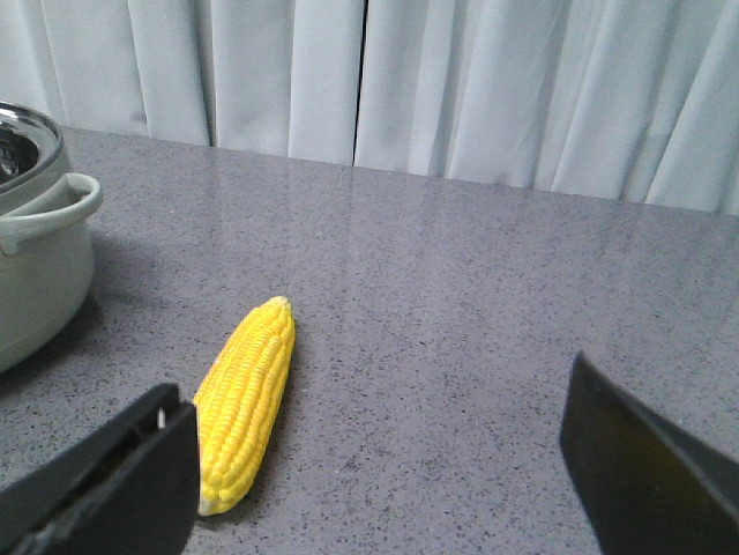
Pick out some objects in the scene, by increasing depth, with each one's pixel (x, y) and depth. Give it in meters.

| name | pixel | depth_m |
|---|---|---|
| yellow corn cob | [238, 401] | 0.328 |
| gray pot | [46, 263] | 0.371 |
| white curtain | [627, 100] | 0.676 |

